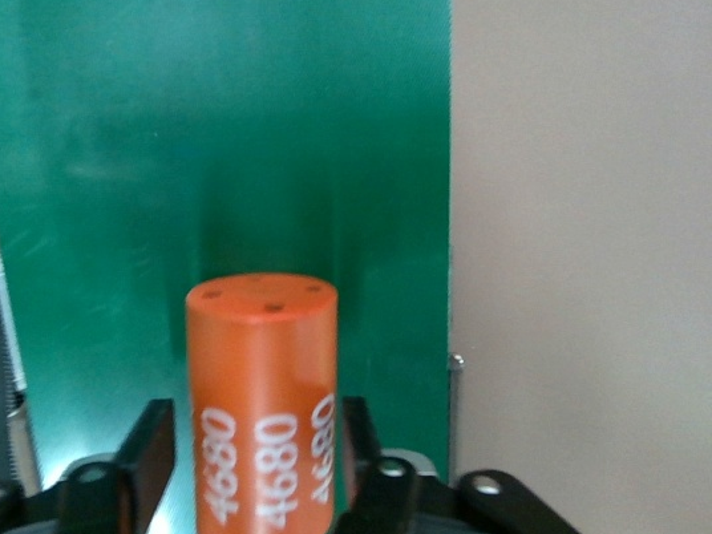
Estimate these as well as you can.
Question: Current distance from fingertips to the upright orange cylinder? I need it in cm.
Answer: about 3.6 cm

